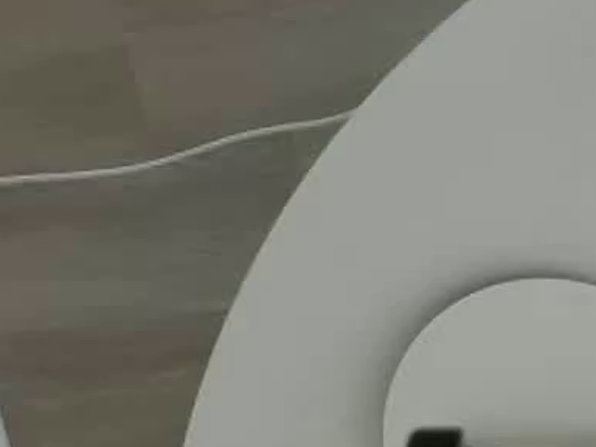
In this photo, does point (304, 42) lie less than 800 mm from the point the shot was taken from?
No

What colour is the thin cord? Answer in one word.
White

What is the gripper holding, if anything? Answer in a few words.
Nothing that can be seen

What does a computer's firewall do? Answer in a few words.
Blocks unwanted network traffic

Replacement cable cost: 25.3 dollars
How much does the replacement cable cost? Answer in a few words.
25.3 dollars

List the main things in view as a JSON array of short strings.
["large round white object", "thin white cord", "wood-look floor", "small dark object at the bottom edge"]

